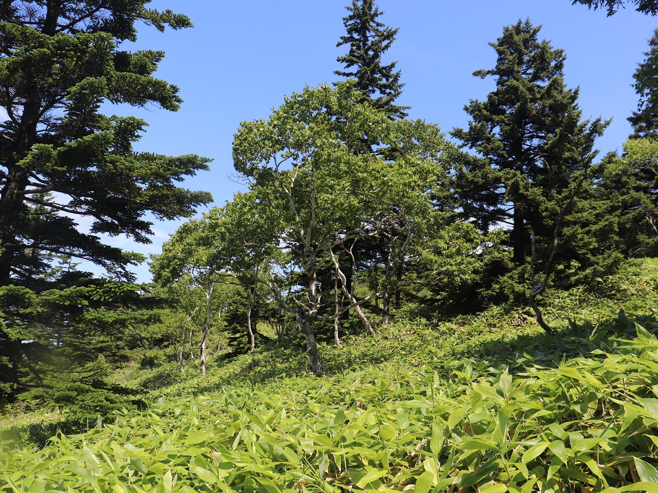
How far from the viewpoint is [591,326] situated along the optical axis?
5056mm

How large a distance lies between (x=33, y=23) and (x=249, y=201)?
735cm

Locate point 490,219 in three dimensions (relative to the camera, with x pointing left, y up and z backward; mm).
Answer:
(-7221, 1232, -16947)

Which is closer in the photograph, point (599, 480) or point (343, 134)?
point (599, 480)

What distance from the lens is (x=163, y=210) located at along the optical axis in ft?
34.4

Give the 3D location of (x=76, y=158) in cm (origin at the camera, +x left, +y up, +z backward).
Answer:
(579, 203, -845)

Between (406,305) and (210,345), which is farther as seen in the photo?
(210,345)

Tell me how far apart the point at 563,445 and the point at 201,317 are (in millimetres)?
28664

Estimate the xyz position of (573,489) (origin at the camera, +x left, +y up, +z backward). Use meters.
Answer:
(-1.08, -1.08, -1.69)

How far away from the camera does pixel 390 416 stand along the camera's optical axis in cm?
242

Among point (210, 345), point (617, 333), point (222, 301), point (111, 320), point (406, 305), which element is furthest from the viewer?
point (210, 345)

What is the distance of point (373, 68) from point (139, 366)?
37988 mm

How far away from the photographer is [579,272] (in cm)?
1362

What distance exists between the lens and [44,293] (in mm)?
7697

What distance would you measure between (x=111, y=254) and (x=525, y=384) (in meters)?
10.1

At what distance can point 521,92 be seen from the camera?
15.5 meters

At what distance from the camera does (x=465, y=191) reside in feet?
53.5

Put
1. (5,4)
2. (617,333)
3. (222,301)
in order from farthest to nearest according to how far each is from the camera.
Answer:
(222,301), (5,4), (617,333)

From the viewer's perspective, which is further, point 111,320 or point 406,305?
point 406,305

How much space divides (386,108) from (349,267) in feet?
28.8

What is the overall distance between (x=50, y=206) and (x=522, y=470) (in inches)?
451

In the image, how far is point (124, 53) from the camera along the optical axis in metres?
10.4

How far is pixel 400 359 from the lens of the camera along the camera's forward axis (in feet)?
30.1
